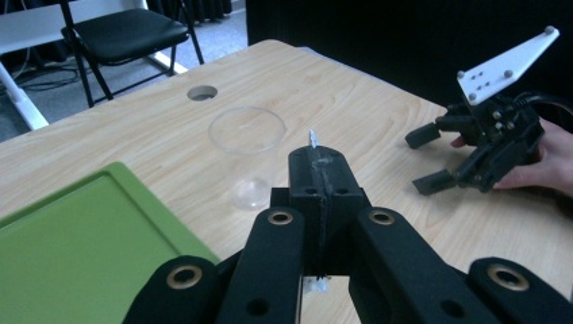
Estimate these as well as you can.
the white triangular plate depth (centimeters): 27.5
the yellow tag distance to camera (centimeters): Yellow tag not visible.
